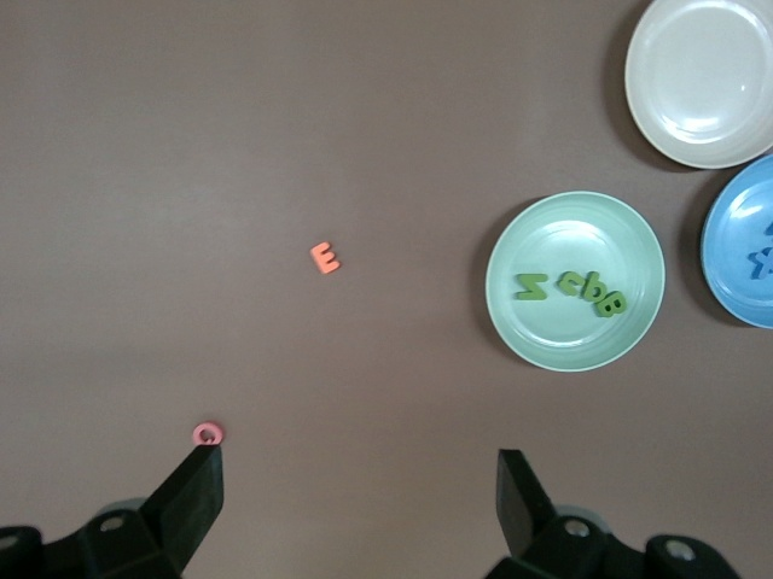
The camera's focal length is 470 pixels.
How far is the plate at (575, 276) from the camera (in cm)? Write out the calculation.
True size: about 19.7 cm
Edges: (574, 192), (574, 370)
Apparent size = 370 - 192 = 178 px
Distance from the camera = focal length * true size / apparent size = 470 * 19.7 / 178 = 52.0 cm
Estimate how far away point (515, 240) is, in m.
0.513
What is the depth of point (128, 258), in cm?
51.5
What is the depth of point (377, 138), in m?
0.504
